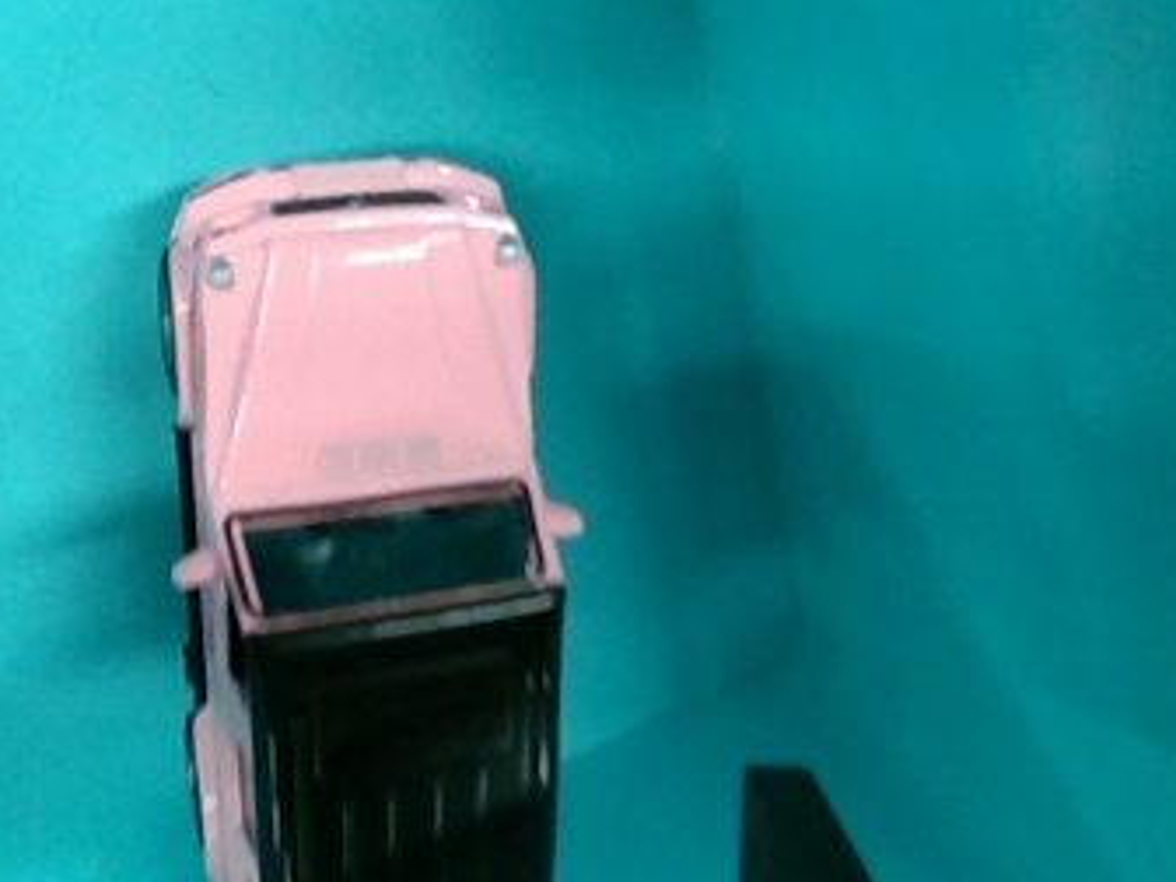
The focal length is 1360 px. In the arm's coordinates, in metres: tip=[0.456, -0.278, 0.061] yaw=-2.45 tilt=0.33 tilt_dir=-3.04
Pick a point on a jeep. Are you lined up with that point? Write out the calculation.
Jeep: at (362, 579)
Spot straight below the gripper: (336, 741)
Offset right in the image ≈ 0.006 m
Offset up in the image ≈ 0.020 m
Image right, in the arm's axes = (cos(yaw), sin(yaw)) = (cos(-2.45), sin(-2.45)) = (-0.770, -0.638)
Image up, in the arm's axes = (-sin(yaw), cos(yaw)) = (0.638, -0.770)
Move = offset right × image right + offset up × image up = 0.006 × (-0.770, -0.638) + 0.020 × (0.638, -0.770) = (0.008, -0.019) m
Goal = tip + move = (0.456, -0.278) + (0.008, -0.019) = (0.464, -0.297) m
Length of the move = √(0.008² + (-0.019)²) = 0.021 m
Lined up (within 0.02 m)? 0.021 ≥ 0.02, so no
